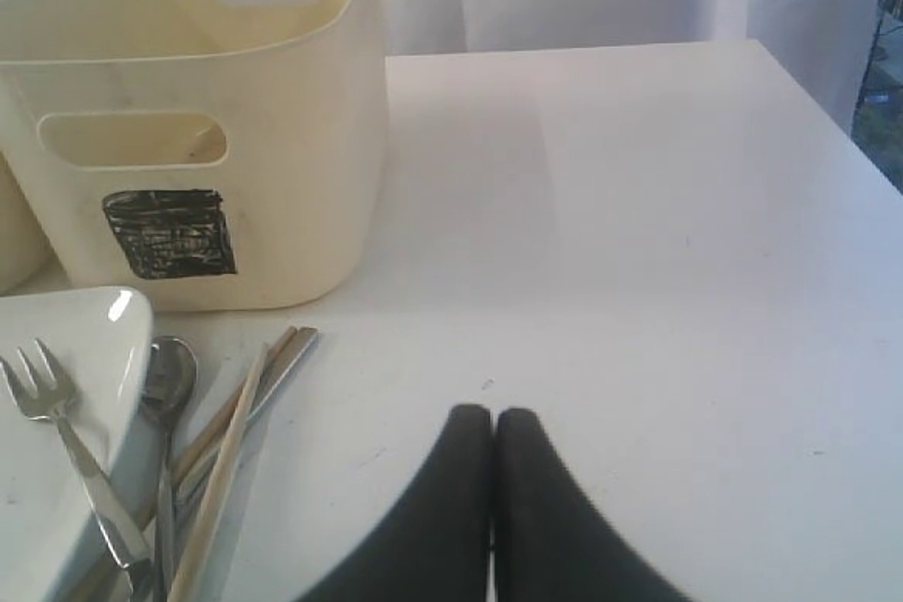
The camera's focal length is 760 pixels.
- TCP correction for the wooden chopstick at pixel (218, 489): 10 cm left; 12 cm down
- the large square white plate at pixel (98, 330) horizontal side vs hand: left
- tool tip to the spoon at pixel (170, 384) along axis: 20 cm
- the large square white plate at pixel (98, 330) approach depth from the jaw tips: 22 cm
- viewer distance to the wooden chopstick at pixel (218, 489): 29 cm
- the spoon at pixel (170, 384) left/right of gripper: left
